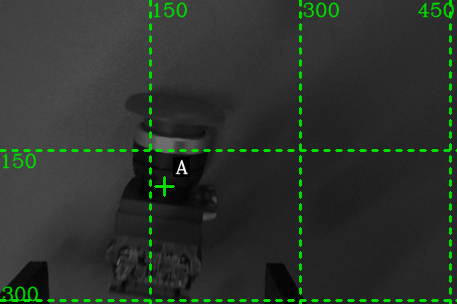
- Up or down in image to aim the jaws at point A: Up.
